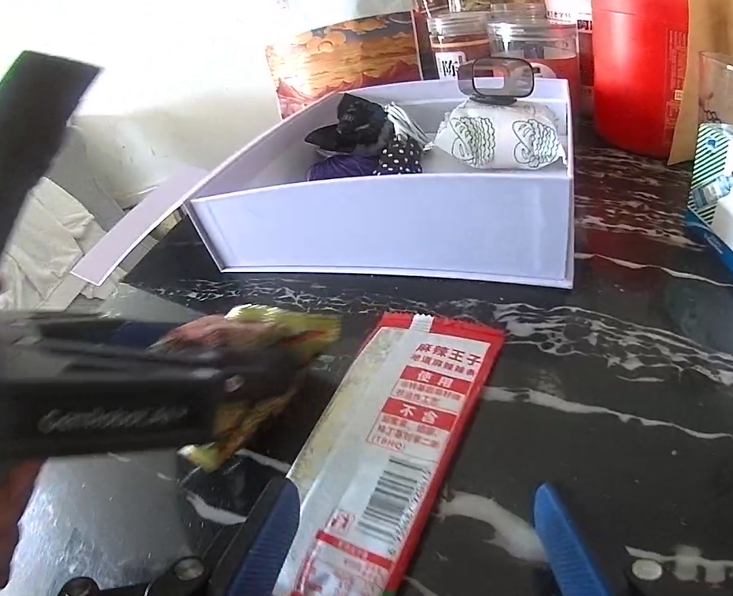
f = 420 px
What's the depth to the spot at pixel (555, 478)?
4.9 inches
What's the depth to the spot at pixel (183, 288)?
11.5 inches
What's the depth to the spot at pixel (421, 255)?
8.5 inches
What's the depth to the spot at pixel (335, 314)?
8.6 inches
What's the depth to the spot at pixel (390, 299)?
8.6 inches
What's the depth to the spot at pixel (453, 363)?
6.5 inches
